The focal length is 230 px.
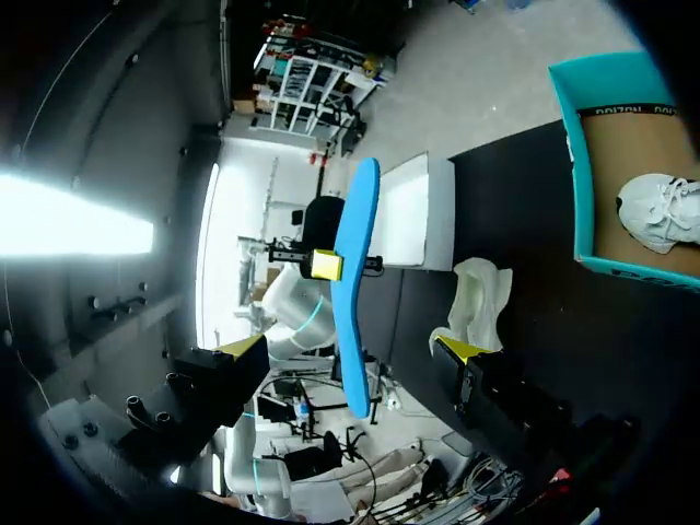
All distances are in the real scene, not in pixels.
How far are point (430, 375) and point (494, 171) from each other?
21.44 inches

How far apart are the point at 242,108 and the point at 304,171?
2048 mm

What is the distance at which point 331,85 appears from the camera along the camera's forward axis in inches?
115.89

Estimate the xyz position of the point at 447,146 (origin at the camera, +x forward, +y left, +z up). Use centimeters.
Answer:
(158.4, -76.0, 89.4)

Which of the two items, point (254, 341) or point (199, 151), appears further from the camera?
point (199, 151)

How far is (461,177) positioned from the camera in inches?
20.82

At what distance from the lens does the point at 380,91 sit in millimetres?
2833

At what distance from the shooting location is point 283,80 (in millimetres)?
2657

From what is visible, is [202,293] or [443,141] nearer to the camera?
[443,141]

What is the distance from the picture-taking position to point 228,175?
13.954 ft

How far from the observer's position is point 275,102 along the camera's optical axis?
3344 millimetres

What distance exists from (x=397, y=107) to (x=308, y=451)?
442.3 centimetres

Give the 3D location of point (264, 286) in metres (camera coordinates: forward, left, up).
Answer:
(4.286, 1.725, -0.544)

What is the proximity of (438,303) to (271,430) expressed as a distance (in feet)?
19.086

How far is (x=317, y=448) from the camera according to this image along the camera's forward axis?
224.8cm

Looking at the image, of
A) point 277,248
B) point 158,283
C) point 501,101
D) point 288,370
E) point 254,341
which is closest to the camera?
point 254,341

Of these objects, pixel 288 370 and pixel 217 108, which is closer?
pixel 288 370

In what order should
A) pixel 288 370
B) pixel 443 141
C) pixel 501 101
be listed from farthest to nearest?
pixel 288 370 > pixel 443 141 > pixel 501 101

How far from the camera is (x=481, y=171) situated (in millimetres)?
463

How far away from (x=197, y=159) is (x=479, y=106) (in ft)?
16.928

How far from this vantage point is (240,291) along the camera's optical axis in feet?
4.924

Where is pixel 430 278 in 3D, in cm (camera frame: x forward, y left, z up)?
(61.4, -21.5, -5.6)

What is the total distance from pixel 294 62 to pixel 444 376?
11.971ft
